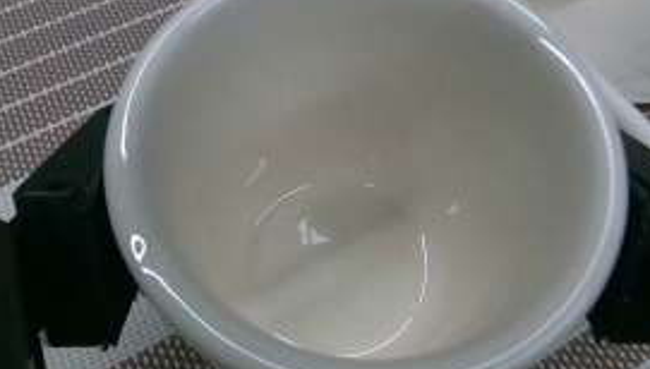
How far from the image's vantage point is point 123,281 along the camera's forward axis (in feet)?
0.275

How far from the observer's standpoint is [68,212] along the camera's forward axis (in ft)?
0.231

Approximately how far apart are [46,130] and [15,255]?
0.298 ft

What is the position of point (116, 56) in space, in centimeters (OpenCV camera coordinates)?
(-6.5, -4.0, 15.7)

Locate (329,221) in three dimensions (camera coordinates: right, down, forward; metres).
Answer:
(0.001, 0.008, 0.123)

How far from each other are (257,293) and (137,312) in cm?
3.3

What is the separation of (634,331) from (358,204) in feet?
0.198

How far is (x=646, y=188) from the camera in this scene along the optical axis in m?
0.076

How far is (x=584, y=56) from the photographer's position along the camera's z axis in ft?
0.507

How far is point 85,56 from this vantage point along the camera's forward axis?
156 millimetres

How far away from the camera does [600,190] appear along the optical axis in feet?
0.251

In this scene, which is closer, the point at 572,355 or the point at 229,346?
the point at 229,346

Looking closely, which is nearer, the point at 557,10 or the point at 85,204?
the point at 85,204

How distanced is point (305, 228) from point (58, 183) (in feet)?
0.198

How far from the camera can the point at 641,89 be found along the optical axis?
0.459 ft

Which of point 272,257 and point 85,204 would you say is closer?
point 85,204

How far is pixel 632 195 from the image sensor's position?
7.7cm
